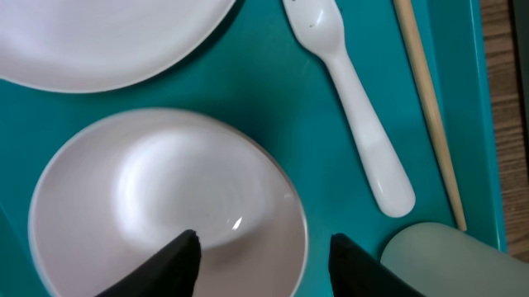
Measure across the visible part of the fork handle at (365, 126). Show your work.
Real size ~ 10.3 cm
Edges: (334, 54), (403, 214)
Size in pixels = sqrt((403 - 334)**2 + (214 - 54)**2) = 174 px
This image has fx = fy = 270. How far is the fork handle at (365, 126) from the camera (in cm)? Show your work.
Distance = focal length * real size / size in pixels = 270 * 10.3 / 174 = 16.0 cm
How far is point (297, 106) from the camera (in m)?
0.154
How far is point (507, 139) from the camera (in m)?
0.162
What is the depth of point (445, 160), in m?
0.157
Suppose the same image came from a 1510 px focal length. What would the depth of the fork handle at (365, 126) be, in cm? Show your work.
Distance = focal length * real size / size in pixels = 1510 * 10.3 / 174 = 89.4 cm
